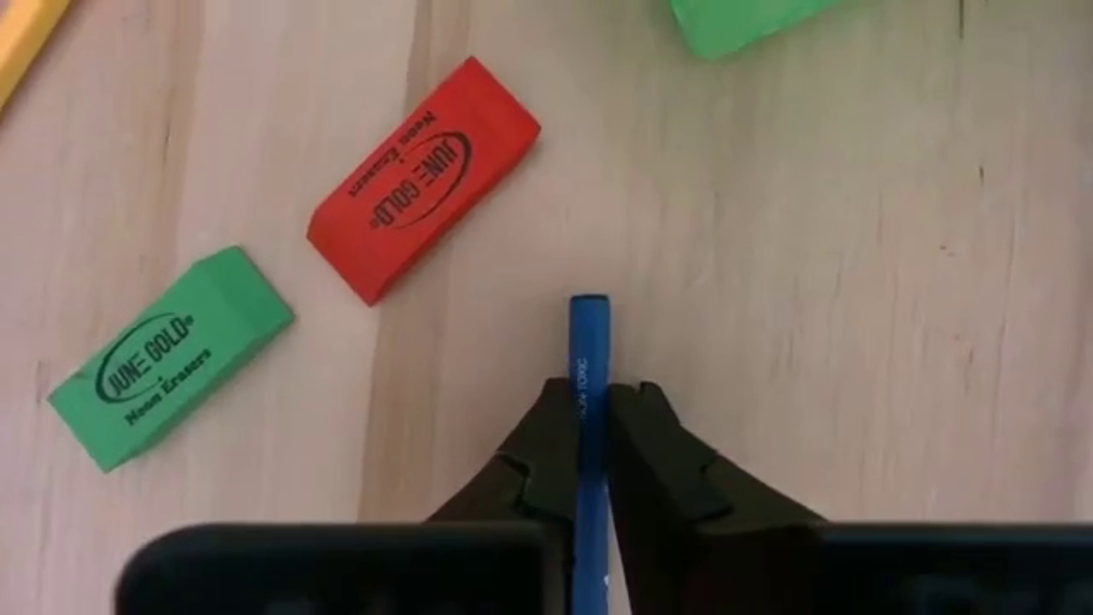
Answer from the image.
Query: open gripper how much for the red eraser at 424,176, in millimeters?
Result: 18 millimeters
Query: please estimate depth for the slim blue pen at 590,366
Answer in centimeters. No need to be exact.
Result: 9 centimeters
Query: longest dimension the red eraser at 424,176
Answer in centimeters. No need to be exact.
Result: 4 centimeters
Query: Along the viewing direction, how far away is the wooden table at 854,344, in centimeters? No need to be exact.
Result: 9 centimeters
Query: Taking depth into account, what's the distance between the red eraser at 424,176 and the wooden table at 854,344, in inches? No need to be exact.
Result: 3 inches
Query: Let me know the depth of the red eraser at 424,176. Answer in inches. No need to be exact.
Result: 4 inches
